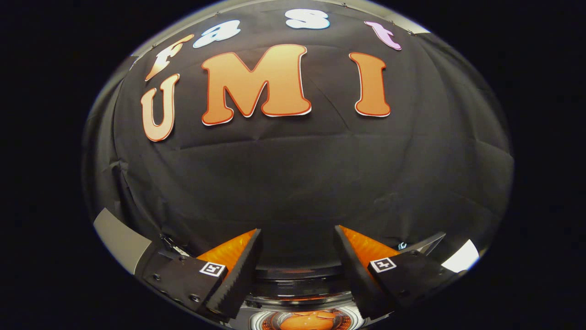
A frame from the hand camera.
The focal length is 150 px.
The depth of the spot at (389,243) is 80.4 cm.
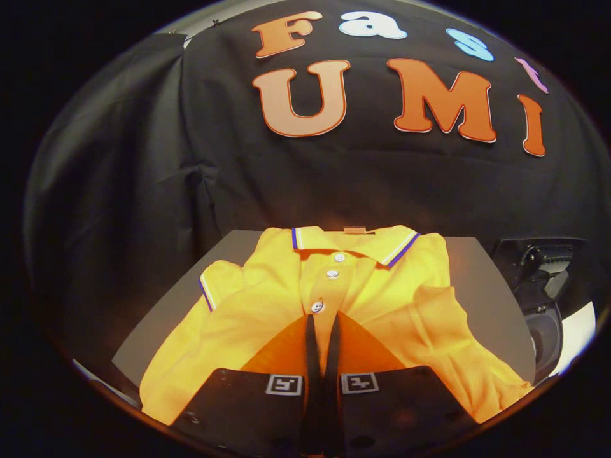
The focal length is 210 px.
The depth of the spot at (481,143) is 42.4 cm.
